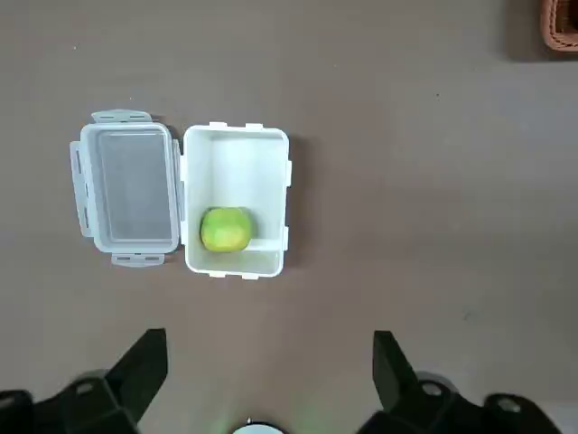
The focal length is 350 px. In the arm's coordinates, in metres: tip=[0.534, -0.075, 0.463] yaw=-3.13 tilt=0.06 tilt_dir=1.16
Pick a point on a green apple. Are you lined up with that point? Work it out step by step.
Green apple: at (226, 229)
Going straight down, the gripper lands at: (296, 203)
Gap right in the image ~ -0.105 m
Gap up in the image ~ -0.029 m
Image right, in the arm's axes = (cos(yaw), sin(yaw)) = (cos(-3.13), sin(-3.13)) = (-1.000, -0.012)
Image up, in the arm's axes = (-sin(yaw), cos(yaw)) = (0.012, -1.000)
Move = gap right * image right + gap up * image up = -0.105 * (-1.000, -0.012) + (-0.029) * (0.012, -1.000) = (0.105, 0.030) m
Target = tip + move = (0.534, -0.075) + (0.105, 0.030) = (0.639, -0.045) m
Length of the move = sqrt(0.105**2 + 0.030**2) = 0.109 m
Lined up (within 0.02 m)? 0.109 >= 0.02, so no
